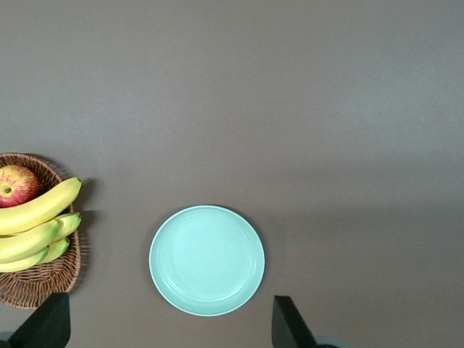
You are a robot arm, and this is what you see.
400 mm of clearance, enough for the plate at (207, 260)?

yes

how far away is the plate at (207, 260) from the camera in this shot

611 mm

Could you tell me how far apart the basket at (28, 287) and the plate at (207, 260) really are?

335 mm

